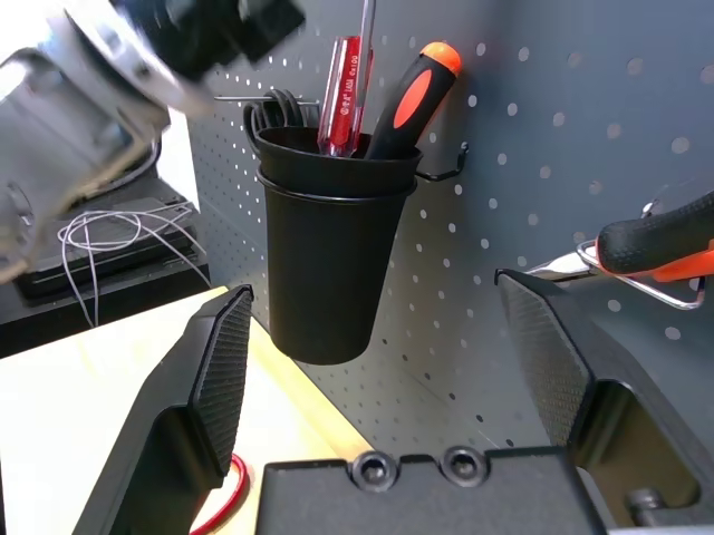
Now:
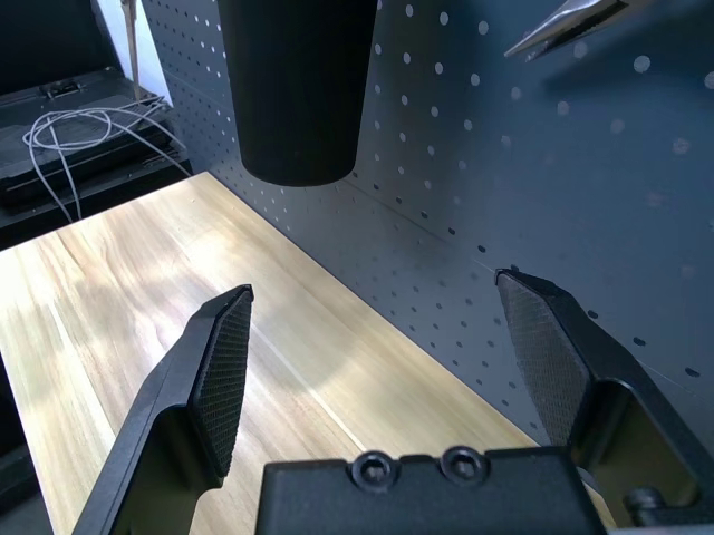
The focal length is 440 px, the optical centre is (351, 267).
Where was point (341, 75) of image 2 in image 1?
[363, 280]
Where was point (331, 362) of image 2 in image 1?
hidden
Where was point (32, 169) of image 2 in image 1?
[61, 265]
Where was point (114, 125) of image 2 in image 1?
[143, 228]
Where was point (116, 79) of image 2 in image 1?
[150, 180]
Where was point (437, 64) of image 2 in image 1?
[445, 258]
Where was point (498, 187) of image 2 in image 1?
[496, 369]
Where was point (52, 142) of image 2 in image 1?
[84, 240]
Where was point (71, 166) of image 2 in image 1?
[98, 265]
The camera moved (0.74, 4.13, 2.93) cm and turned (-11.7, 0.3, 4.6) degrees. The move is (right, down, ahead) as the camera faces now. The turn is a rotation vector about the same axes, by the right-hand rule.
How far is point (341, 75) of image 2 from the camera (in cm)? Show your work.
In image 1: (363, 280)
Lens distortion: small
Without the rotation = (363, 280) rotated by (11.7, -0.3, -4.6) degrees = (358, 189)
Disparity in y = 189 − 75 = 114 px
Pixels from centre = 189 − 267 = -78 px
Depth = (focal length × move down − pixels from centre × move ahead) ÷ disparity = (440 × 4.13 − (-78) × 2.93) ÷ 114 = (1817.2 − (-228.54)) ÷ 114 = 2045.74 ÷ 114 = 17.9 cm
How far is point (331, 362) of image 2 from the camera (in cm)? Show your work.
In image 1: hidden, so can't triangulate
Depth ≈ 36.6 cm
